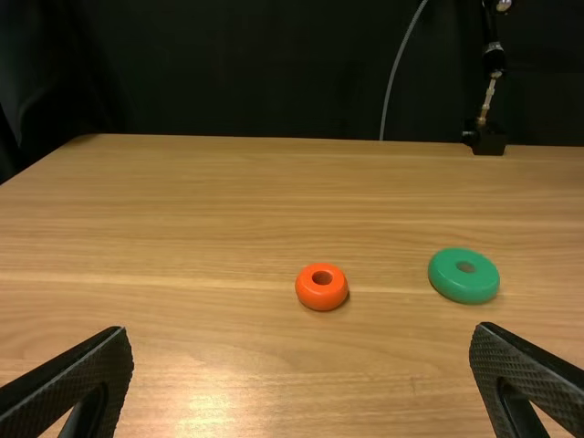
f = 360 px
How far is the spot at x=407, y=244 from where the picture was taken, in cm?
36.6 centimetres
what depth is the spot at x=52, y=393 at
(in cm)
6.0 centimetres
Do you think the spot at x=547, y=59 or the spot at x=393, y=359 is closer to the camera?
the spot at x=393, y=359
